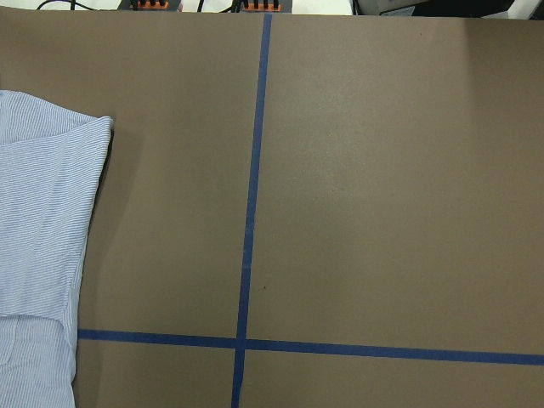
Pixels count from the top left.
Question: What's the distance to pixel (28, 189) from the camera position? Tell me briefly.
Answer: 44.8 centimetres from the camera.

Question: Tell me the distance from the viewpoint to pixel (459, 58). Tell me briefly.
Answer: I'd estimate 47.6 centimetres.

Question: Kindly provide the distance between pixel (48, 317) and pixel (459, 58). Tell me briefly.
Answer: They're about 54.7 centimetres apart.

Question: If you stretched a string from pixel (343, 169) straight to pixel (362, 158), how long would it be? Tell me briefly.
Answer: That's roughly 2.5 centimetres.

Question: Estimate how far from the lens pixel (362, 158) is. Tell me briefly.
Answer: Roughly 44.7 centimetres from the viewpoint.

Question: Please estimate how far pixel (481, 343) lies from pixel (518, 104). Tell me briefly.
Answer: I'd say 27.6 centimetres.

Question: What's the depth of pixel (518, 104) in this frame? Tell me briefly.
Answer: Somewhere near 45.8 centimetres.

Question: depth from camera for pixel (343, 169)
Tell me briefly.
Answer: About 44.4 centimetres.

